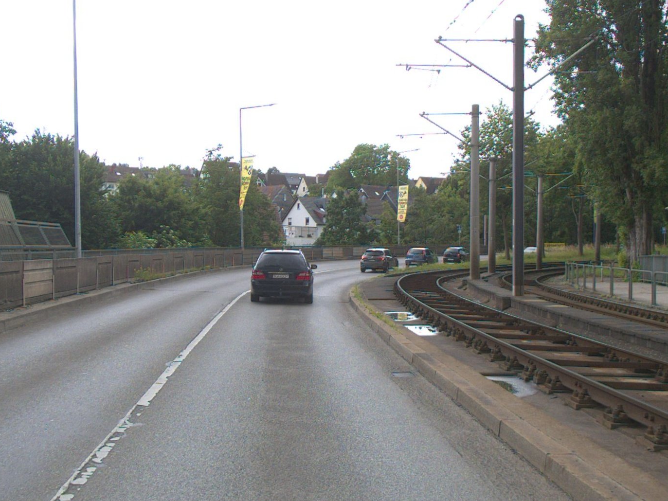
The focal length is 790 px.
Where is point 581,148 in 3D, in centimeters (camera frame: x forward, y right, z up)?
(4045, 1246, 492)

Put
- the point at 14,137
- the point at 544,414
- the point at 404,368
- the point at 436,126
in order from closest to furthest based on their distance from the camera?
the point at 544,414, the point at 404,368, the point at 436,126, the point at 14,137

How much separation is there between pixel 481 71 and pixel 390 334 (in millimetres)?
9402

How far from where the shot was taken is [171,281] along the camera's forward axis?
31.3m

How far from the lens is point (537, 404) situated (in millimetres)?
7261

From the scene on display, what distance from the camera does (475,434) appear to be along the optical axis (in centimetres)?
671

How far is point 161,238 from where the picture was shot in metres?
52.8

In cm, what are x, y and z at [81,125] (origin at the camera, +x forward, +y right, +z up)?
(2587, -847, 398)

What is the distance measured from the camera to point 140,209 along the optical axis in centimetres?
5433

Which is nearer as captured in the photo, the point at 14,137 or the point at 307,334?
the point at 307,334

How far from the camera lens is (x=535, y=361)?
924 centimetres

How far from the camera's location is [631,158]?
41669 millimetres

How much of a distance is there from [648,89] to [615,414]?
130 ft

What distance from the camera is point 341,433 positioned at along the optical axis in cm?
672

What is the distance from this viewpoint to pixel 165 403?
7685 mm

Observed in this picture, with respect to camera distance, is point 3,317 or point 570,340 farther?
point 3,317

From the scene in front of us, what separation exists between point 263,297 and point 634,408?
16.0 metres

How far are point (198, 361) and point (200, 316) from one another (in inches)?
274

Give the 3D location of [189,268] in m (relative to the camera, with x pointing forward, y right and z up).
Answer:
(37.83, -7.00, -0.82)

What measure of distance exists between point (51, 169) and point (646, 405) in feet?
146

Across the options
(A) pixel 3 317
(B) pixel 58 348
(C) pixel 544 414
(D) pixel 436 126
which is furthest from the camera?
(D) pixel 436 126

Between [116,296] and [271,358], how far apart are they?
1214 centimetres

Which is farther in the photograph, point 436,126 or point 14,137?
point 14,137
